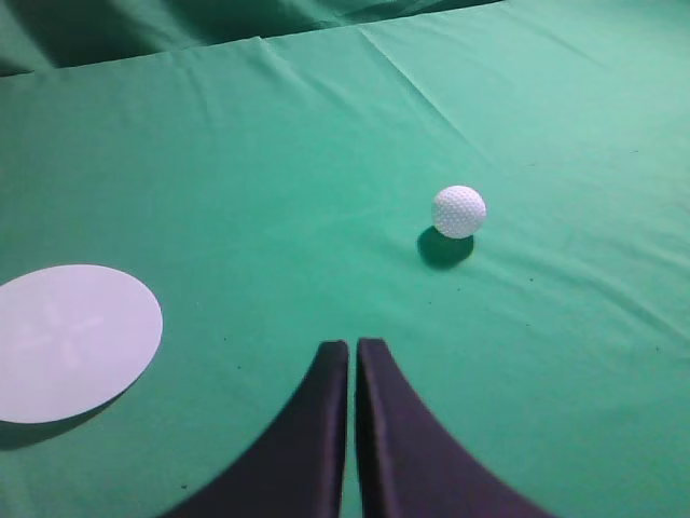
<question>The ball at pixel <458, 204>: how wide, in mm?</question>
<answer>37 millimetres.</answer>
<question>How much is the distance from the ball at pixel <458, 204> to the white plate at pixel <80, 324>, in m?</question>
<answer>0.264 metres.</answer>
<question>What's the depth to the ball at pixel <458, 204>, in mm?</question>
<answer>379 millimetres.</answer>
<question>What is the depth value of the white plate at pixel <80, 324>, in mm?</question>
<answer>339 millimetres.</answer>
